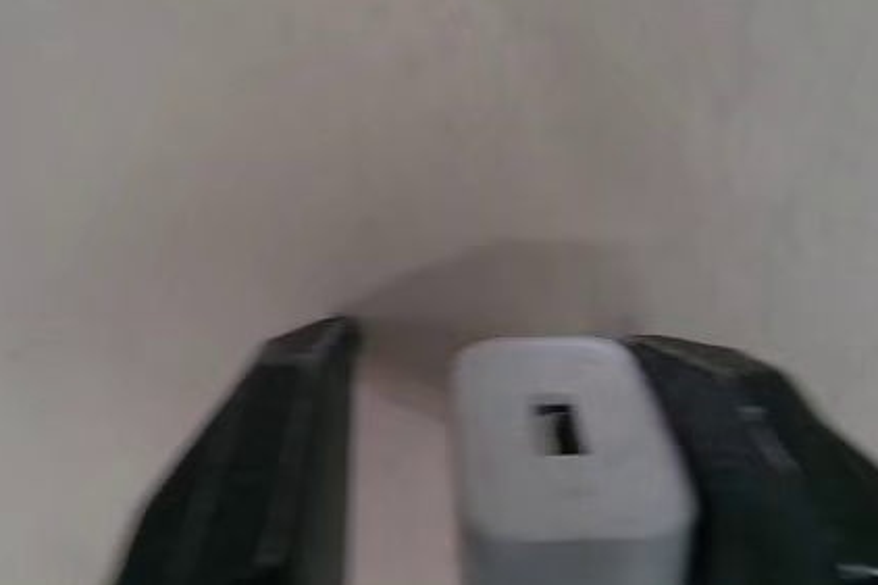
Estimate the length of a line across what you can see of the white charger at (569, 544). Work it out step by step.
Real span ≈ 2.1 cm
Edges: (460, 546), (689, 542)
Span in pixels = √((689 − 460)² + (546 − 542)²) = 229 px
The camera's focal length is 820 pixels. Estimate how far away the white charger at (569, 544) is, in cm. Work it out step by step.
Depth = focal length × real span ÷ span in pixels = 820 × 2.1 ÷ 229 = 7.5 cm
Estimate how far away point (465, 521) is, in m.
0.08
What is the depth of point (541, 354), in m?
0.09
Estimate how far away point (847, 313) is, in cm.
10.6
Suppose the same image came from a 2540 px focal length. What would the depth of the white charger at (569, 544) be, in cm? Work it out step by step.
Depth = focal length × real span ÷ span in pixels = 2540 × 2.1 ÷ 229 = 23.3 cm
